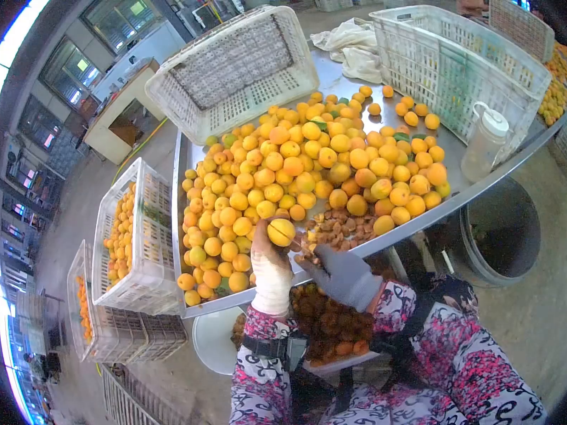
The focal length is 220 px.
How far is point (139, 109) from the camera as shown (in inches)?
83.38

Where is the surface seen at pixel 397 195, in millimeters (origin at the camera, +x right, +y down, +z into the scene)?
(224, -34, 384)

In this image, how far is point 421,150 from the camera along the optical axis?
1.428 ft

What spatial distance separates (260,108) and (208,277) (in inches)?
23.33

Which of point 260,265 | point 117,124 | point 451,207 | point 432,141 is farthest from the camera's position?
point 117,124

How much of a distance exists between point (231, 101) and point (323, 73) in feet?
1.315

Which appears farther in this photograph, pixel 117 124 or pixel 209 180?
pixel 117 124

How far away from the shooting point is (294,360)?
11.12 inches

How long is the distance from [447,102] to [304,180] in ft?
1.501

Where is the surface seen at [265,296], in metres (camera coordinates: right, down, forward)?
(-0.028, 0.126, 0.307)

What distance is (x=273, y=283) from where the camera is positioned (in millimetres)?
305

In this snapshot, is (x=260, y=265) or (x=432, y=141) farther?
(x=432, y=141)

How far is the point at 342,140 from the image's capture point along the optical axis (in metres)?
0.453

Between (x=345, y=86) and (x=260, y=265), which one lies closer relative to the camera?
(x=260, y=265)

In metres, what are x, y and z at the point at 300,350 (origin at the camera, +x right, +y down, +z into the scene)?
(0.026, 0.212, 0.283)

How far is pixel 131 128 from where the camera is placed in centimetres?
190.2

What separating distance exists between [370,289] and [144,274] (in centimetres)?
54.5

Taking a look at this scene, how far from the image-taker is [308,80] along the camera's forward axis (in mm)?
685

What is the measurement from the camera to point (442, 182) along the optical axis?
1.221 ft

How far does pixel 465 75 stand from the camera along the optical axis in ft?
0.915

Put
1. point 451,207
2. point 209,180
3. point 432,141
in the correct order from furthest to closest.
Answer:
point 209,180, point 432,141, point 451,207

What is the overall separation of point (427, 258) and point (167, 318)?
1.175m

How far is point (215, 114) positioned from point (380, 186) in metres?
0.735
